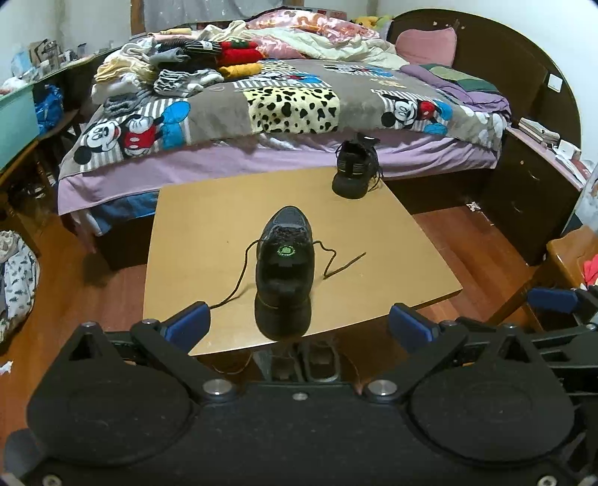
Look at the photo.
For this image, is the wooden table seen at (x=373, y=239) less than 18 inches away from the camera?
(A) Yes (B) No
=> B
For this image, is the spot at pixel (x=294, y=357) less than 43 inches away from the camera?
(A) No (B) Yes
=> B
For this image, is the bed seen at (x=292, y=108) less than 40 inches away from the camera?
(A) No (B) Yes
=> B
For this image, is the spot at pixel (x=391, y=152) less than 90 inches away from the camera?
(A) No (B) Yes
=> B
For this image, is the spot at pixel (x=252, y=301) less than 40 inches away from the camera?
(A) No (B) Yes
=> B
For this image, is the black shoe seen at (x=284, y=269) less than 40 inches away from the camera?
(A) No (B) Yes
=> B
